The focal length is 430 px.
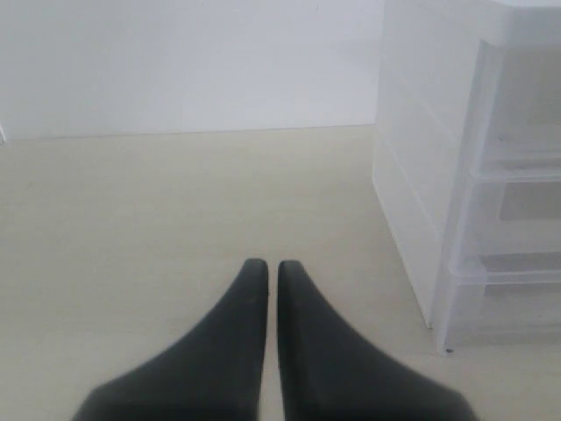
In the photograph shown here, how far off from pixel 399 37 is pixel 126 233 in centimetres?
33.5

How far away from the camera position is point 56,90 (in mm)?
651

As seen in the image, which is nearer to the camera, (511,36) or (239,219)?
(511,36)

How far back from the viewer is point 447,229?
28.6 centimetres

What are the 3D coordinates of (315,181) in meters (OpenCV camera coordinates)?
(0.045, -0.011, 0.538)

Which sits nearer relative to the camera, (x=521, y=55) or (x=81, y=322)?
(x=521, y=55)

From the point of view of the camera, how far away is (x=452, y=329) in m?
0.310

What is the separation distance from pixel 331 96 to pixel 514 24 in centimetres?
46.9

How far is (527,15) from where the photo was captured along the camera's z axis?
8.01 inches

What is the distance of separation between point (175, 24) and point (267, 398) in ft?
1.656

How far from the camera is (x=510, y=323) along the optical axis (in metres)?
0.314

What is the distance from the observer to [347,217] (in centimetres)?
46.4

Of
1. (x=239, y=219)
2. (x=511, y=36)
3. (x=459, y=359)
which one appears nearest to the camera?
(x=511, y=36)

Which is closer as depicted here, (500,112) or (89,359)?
(500,112)

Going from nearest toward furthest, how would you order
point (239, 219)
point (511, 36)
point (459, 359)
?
1. point (511, 36)
2. point (459, 359)
3. point (239, 219)

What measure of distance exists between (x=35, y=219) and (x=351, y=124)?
18.20 inches

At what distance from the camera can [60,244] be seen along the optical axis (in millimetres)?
458

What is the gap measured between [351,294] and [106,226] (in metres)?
0.281

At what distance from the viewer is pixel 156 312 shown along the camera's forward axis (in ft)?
1.196

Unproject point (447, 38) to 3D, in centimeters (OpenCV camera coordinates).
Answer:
(10.5, -9.6, 27.2)

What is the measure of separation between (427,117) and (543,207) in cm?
9.6

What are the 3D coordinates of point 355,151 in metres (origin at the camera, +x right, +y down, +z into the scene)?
(0.107, -0.055, 0.602)

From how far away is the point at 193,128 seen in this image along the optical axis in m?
0.692
